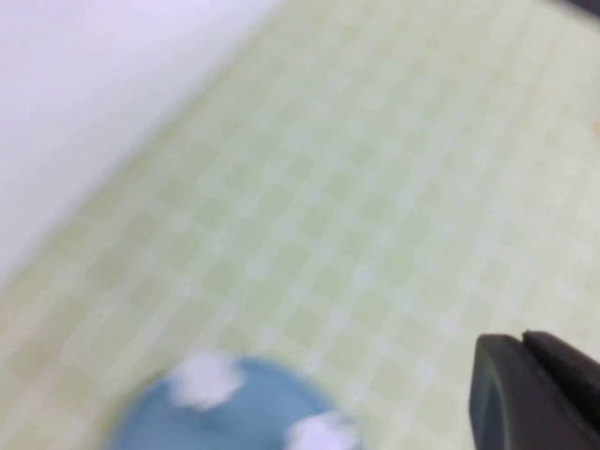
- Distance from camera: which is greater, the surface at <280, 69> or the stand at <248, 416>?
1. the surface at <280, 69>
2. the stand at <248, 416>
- 1
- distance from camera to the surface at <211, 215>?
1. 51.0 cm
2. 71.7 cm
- 1
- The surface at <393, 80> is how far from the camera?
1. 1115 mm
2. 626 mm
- 2
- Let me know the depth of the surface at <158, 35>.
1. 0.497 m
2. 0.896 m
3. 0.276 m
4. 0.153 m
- 1
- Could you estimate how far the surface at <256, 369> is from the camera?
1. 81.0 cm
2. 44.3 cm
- 2
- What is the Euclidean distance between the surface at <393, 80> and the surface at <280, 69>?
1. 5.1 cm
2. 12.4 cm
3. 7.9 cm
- 2
